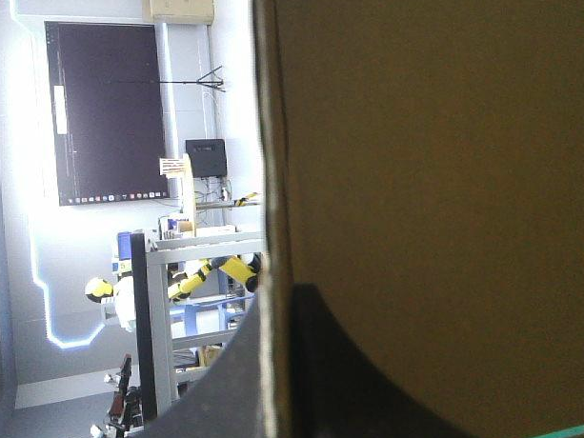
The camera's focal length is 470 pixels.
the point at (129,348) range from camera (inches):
278.4
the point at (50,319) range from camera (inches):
265.6
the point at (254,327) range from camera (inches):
3.7
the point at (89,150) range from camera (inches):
266.6
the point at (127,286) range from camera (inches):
115.2
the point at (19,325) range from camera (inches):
260.4
